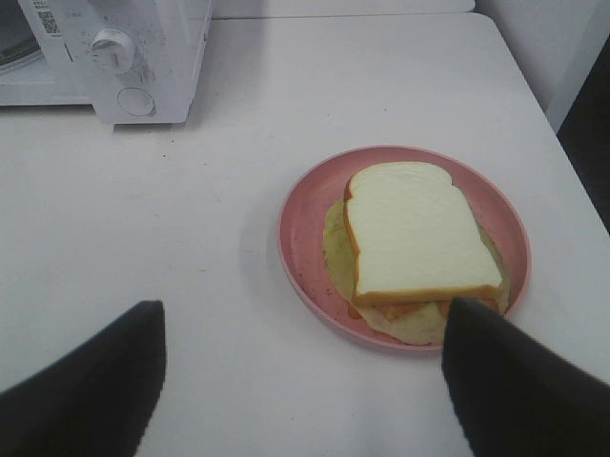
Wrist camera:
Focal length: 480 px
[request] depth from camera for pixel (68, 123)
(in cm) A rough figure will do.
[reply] 54 centimeters
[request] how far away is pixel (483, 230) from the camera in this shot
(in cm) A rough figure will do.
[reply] 40 centimeters
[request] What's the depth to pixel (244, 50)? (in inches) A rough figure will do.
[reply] 25 inches
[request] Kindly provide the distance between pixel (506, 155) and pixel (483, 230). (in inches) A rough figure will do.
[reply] 6 inches
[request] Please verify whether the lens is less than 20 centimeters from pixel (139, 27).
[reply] no
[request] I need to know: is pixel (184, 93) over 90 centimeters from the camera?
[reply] no
